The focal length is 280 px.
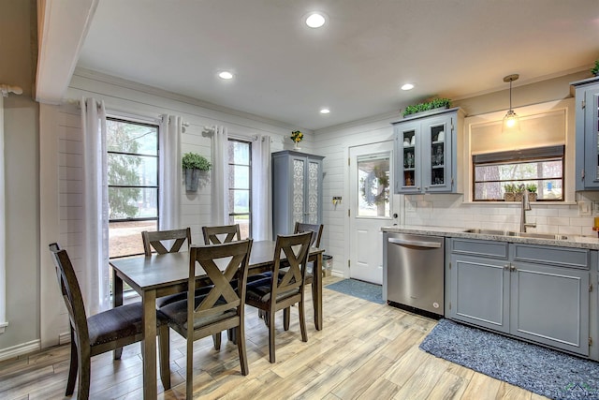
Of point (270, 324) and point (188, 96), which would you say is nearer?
point (270, 324)

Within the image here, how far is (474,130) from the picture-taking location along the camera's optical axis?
11.5 feet

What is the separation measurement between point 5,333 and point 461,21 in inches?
175

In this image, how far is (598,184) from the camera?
8.24ft

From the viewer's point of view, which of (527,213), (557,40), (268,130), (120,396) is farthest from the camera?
(268,130)

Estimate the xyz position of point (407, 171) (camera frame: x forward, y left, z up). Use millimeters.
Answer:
(3828, -1480, 384)

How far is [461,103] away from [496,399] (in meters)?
3.19

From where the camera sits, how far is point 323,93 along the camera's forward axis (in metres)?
3.48

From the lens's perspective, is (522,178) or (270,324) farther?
(522,178)

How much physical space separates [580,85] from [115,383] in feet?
15.3

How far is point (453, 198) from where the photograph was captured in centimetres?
367

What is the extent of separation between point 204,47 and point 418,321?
11.5 feet

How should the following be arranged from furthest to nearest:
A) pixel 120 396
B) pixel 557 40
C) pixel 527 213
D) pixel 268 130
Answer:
pixel 268 130 > pixel 527 213 > pixel 557 40 > pixel 120 396

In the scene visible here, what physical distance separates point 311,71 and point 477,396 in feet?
10.0

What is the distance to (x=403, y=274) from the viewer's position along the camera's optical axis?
339 centimetres

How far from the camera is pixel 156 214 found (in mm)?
3359

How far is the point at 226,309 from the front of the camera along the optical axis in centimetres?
205

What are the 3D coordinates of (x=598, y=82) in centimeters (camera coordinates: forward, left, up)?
(249, -267, 104)

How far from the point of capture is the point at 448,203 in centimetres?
371

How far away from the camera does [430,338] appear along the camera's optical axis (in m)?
2.70

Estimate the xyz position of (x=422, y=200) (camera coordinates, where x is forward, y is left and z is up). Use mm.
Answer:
(3951, -1739, -13)

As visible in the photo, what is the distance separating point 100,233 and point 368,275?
369 centimetres
